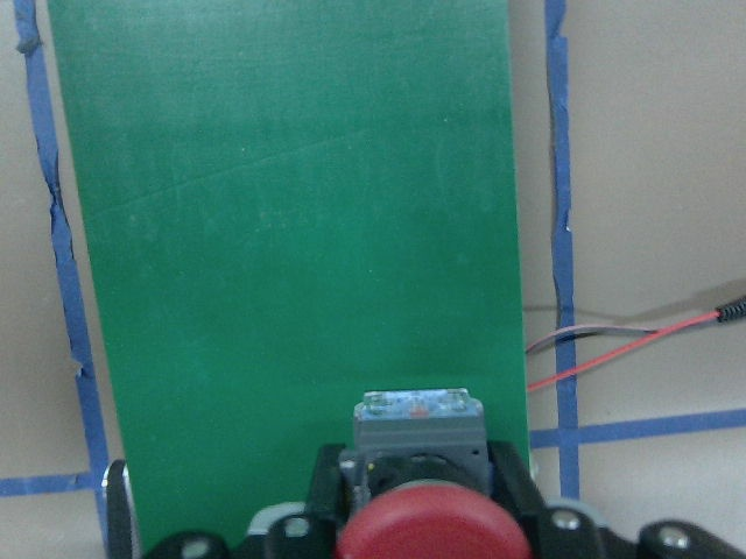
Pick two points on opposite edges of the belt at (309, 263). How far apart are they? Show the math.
Actual span ≈ 14.8 cm
Edges: (92, 275), (518, 253)
Apparent span = √((518 - 92)² + (275 - 253)²) = 427 px
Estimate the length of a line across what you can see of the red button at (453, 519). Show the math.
Actual span ≈ 3.5 cm
Edges: (350, 519), (513, 519)
Apparent span = 513 - 350 = 163 px
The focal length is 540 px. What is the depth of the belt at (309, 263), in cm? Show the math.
Depth = focal length × actual span / apparent span = 540 × 14.8 / 427 = 18.7 cm
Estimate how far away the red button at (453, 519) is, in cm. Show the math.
Depth = focal length × actual span / apparent span = 540 × 3.5 / 163 = 11.6 cm
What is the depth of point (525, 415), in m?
0.20
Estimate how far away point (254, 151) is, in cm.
18.4
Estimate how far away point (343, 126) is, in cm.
18.4
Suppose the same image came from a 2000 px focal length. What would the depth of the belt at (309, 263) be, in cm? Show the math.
Depth = focal length × actual span / apparent span = 2000 × 14.8 / 427 = 69.3 cm
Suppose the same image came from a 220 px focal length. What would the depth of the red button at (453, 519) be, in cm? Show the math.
Depth = focal length × actual span / apparent span = 220 × 3.5 / 163 = 4.7 cm
